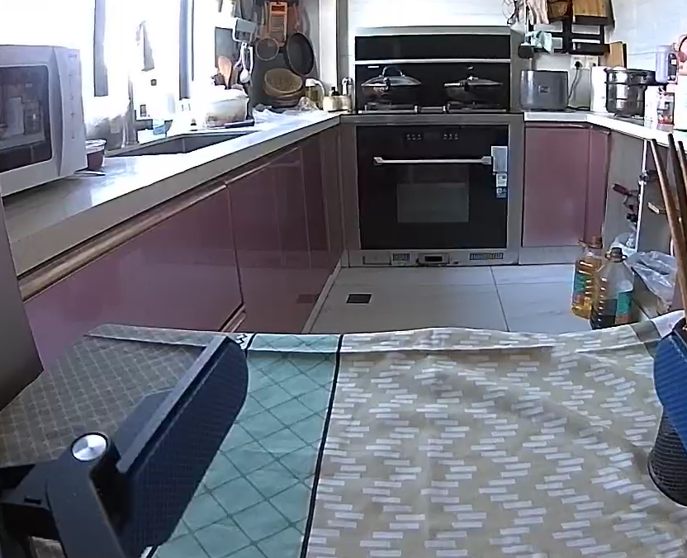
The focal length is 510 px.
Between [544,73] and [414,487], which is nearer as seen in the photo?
[414,487]

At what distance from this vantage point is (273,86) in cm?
269.2

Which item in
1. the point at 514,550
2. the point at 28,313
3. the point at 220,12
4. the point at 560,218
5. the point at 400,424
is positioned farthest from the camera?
the point at 560,218

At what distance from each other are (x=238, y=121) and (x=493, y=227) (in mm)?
1339

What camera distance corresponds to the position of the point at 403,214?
2.528 meters

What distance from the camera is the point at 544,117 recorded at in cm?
221.2

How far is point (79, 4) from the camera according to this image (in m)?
1.377

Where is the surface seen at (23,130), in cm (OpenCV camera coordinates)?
(-56.1, -21.6, 71.8)

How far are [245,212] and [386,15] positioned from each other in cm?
197.1

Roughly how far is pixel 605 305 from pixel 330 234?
4.115ft

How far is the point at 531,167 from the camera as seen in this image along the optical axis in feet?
7.567

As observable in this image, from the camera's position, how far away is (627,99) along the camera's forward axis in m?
1.865

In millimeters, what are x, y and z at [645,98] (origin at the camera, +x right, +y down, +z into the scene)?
(1284, -756, 1802)

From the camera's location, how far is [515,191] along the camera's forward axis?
2.359 metres

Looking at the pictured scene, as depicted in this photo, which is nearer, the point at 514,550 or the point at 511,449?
the point at 514,550

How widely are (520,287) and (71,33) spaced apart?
83.90 inches

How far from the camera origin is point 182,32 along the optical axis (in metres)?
2.150

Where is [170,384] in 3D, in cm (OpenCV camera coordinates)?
(-14.8, 9.1, 40.9)

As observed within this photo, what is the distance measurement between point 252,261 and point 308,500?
42.99 inches

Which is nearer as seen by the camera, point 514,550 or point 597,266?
point 514,550

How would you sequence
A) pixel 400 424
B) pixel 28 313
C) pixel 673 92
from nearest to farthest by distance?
1. pixel 400 424
2. pixel 28 313
3. pixel 673 92

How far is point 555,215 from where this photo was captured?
2.378 meters

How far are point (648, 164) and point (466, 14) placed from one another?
5.098ft
